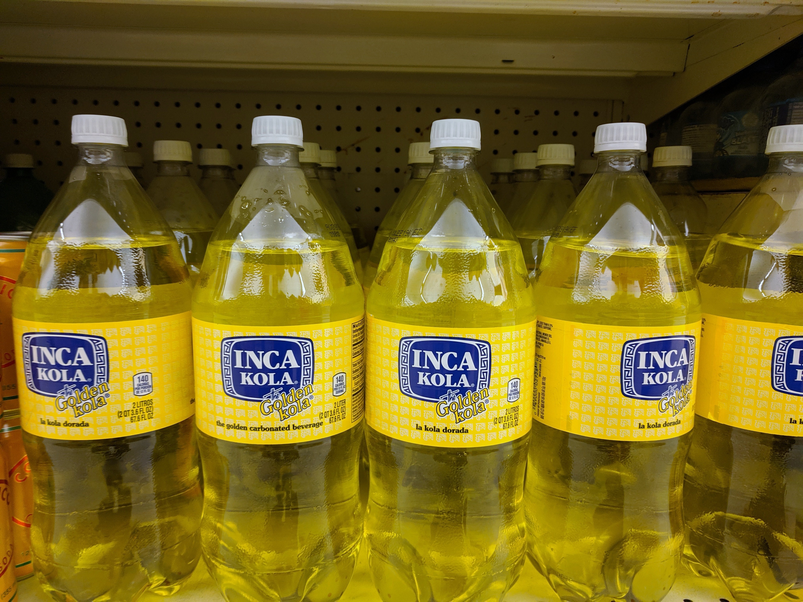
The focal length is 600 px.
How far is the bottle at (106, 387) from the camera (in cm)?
40.2
